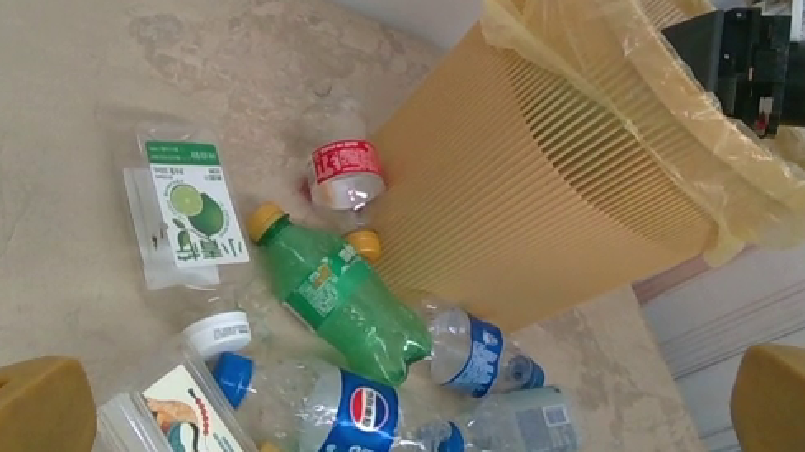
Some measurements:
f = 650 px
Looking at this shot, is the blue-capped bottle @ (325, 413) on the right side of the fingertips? No
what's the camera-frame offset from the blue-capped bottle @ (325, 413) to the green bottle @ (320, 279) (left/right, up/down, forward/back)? Left: 10 millimeters / up: 67 millimeters / forward: 62 millimeters
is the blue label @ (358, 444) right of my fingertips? No
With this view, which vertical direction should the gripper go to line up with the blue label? Down
